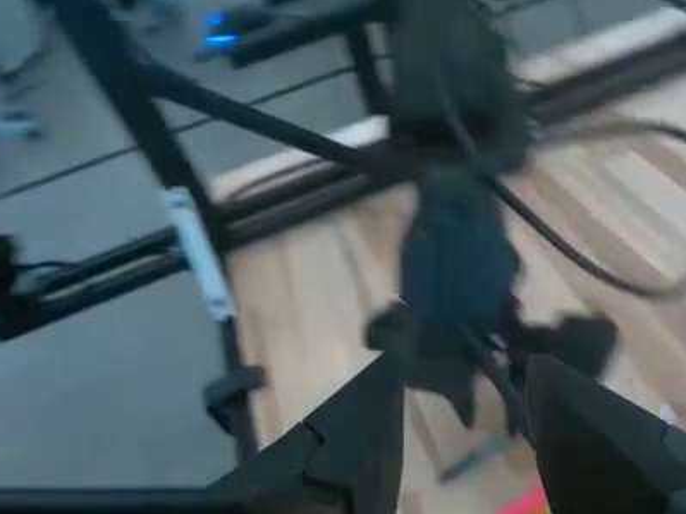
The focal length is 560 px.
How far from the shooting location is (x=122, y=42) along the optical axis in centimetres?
55.0

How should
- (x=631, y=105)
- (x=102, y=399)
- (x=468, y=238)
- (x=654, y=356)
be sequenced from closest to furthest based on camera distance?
(x=468, y=238), (x=654, y=356), (x=631, y=105), (x=102, y=399)

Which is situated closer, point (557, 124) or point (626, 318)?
point (626, 318)

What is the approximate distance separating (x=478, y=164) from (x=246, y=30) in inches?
34.76

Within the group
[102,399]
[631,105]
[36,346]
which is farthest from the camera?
[36,346]

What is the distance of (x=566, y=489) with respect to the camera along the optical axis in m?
0.080

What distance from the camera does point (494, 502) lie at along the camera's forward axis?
15.62 inches

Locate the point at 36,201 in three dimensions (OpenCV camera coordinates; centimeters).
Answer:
(-152.6, -27.3, 301.5)

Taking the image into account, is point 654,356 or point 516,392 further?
point 654,356

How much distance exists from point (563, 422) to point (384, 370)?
31 millimetres

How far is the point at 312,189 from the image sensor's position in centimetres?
73.3

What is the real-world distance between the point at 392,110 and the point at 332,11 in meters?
0.807

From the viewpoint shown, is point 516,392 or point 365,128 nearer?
point 516,392

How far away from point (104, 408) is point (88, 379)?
0.170m

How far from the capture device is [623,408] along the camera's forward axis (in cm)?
7.4

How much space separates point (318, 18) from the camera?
1.058m

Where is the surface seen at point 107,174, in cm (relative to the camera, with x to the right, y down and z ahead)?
(-118.9, -41.8, 302.8)

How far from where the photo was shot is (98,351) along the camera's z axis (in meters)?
2.073

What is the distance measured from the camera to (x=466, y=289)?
0.289m

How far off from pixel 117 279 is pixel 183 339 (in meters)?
1.325

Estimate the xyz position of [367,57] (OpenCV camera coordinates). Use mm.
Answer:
(51, -390, 1107)

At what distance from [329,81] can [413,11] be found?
102.14 inches

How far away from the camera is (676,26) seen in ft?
2.547
